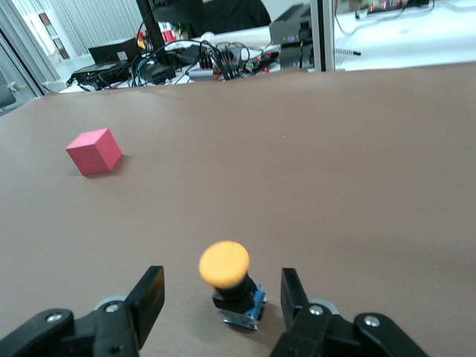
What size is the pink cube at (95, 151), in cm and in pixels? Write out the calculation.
Physical size ≈ 7.9 cm
Edges: (75, 163), (115, 141)
Apparent size = √((115 - 75)² + (163 - 141)²) = 46 px
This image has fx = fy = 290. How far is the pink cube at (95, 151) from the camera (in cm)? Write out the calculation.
Distance from the camera = focal length · physical size / apparent size = 290 · 7.9 / 46 = 49.8 cm
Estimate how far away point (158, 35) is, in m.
1.179
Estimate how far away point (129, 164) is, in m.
0.530
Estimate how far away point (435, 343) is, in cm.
20.5
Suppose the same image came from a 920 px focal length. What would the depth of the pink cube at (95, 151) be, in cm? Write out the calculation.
Distance from the camera = focal length · physical size / apparent size = 920 · 7.9 / 46 = 158.0 cm
